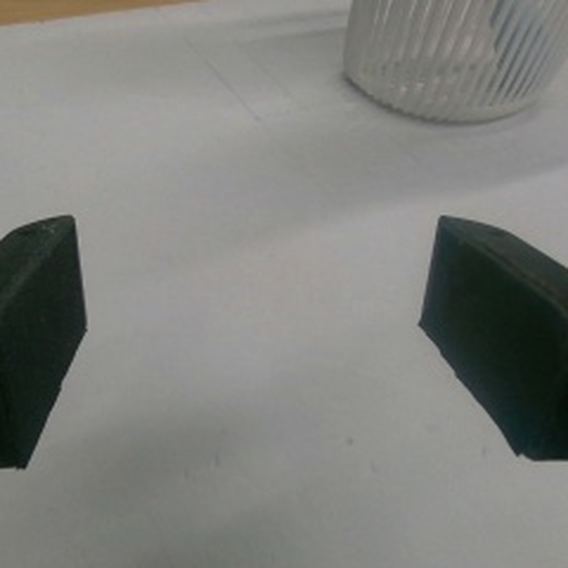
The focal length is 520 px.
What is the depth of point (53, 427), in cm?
15.5
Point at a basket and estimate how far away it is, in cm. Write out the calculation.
Pixel: (469, 55)
Edge pixels: (344, 61), (564, 61)
Size in pixels = 564 - 344 = 220 px
Real size: about 11.7 cm
Distance from the camera = focal length * real size / size in pixels = 520 * 11.7 / 220 = 27.7 cm
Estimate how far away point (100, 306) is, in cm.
18.6
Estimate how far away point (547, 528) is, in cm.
14.6
